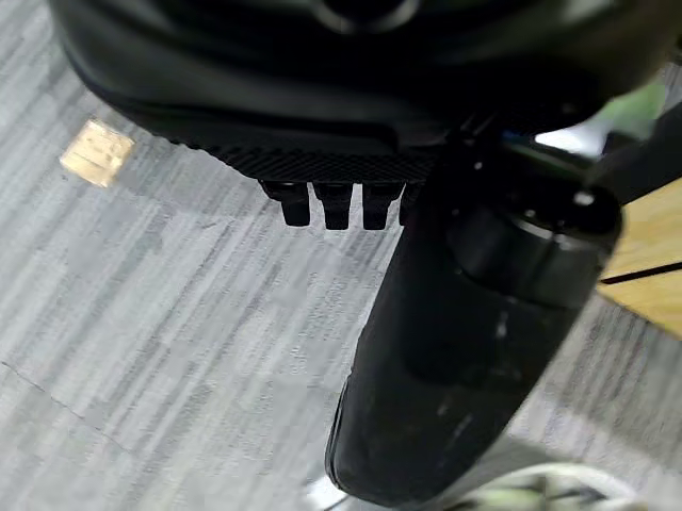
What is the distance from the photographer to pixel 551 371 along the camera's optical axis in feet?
1.833

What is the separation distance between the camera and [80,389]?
0.567m

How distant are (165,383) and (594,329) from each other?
75.9 centimetres

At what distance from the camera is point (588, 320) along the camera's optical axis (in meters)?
0.575

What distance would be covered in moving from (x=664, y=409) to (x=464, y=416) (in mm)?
727

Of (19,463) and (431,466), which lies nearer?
(431,466)

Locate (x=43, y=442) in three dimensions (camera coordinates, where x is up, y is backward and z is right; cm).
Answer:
(-29.8, -55.1, -54.9)

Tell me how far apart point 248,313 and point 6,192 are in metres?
0.562

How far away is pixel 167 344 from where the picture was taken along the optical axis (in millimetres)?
580

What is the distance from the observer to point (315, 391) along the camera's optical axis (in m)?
0.562

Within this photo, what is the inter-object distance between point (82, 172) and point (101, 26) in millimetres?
802

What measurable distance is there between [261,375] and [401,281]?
569 millimetres

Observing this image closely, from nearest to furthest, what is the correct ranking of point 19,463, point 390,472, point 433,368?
1. point 433,368
2. point 390,472
3. point 19,463

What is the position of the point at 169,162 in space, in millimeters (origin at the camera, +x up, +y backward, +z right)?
(216, -641, -375)

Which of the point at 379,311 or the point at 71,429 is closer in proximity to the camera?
the point at 379,311

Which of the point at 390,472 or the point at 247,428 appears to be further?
the point at 247,428

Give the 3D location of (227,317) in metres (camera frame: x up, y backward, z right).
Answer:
(-0.086, -0.588, -0.238)

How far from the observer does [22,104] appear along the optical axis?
0.668 m

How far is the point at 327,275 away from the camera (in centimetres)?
60.1

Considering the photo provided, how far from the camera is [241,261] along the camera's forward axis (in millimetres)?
607

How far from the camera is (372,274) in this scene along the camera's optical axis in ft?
1.972

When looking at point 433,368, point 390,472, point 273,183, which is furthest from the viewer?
point 273,183

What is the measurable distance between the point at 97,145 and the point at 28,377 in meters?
0.456
